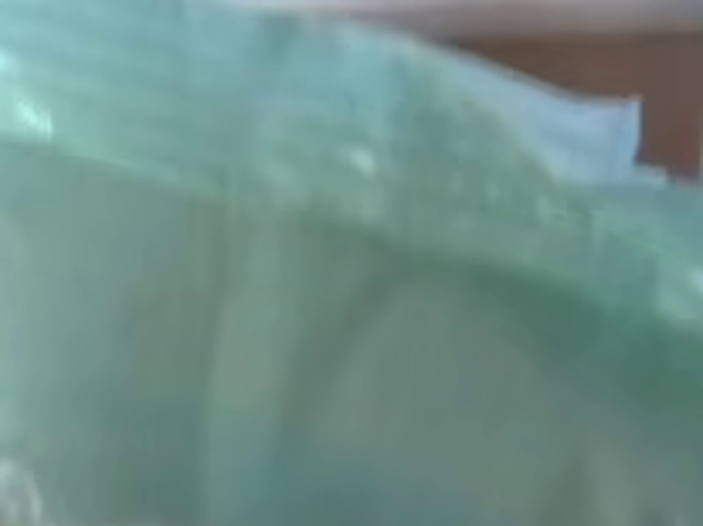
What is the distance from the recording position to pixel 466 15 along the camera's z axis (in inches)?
13.61

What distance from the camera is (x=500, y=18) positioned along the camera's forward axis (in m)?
0.337

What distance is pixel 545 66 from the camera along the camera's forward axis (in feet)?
1.051

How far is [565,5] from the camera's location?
32.4 centimetres

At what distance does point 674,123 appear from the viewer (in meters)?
0.288

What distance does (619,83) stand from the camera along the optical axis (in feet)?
0.994

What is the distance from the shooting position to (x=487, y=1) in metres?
0.342
